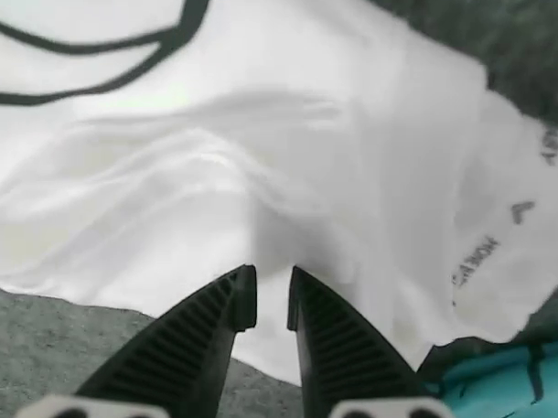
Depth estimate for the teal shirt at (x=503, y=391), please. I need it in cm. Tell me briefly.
Approximately 14.8 cm.
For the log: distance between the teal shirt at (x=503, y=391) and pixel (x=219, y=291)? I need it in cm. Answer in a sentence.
It comes to 11.1 cm.
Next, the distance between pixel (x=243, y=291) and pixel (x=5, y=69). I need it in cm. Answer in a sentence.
It's about 9.0 cm.
